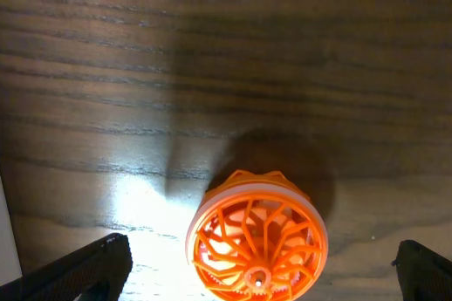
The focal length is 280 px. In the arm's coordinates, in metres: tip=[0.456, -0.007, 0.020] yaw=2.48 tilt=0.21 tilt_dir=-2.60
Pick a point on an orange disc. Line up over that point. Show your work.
Orange disc: at (256, 240)
Spot straight below the gripper: (260, 259)
Gap right in the image ~ -0.001 m
Gap up in the image ~ 0.004 m
Image right, in the arm's axes = (cos(yaw), sin(yaw)) = (cos(2.48), sin(2.48)) = (-0.789, 0.614)
Image up, in the arm's axes = (-sin(yaw), cos(yaw)) = (-0.614, -0.789)
Move = gap right * image right + gap up * image up = -0.001 * (-0.789, 0.614) + 0.004 * (-0.614, -0.789) = (-0.002, -0.004) m
Target = tip + move = (0.456, -0.007) + (-0.002, -0.004) = (0.454, -0.011) m
Length of the move = sqrt((-0.002)**2 + (-0.004)**2) = 0.004 m
Lined up already (within 0.02 m)? 0.004 < 0.02, so yes
